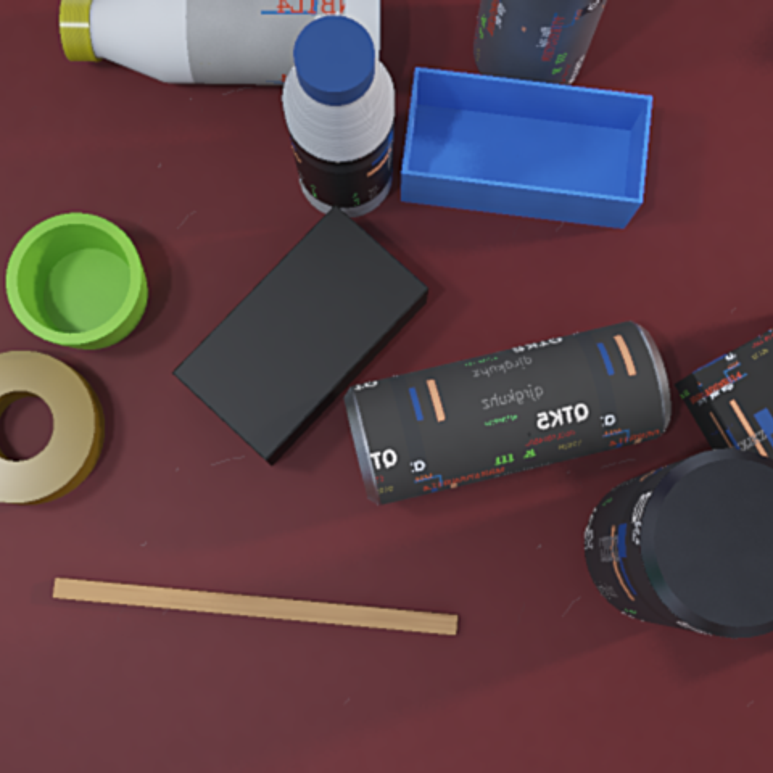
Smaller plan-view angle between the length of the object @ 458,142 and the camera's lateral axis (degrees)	7°
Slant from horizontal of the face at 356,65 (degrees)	0°
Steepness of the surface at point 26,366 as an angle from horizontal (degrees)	0°
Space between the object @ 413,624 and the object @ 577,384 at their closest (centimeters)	4.7 centimetres
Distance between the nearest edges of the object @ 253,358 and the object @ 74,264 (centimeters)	3.1 centimetres
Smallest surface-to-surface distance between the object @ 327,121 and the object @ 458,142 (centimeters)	0.5 centimetres
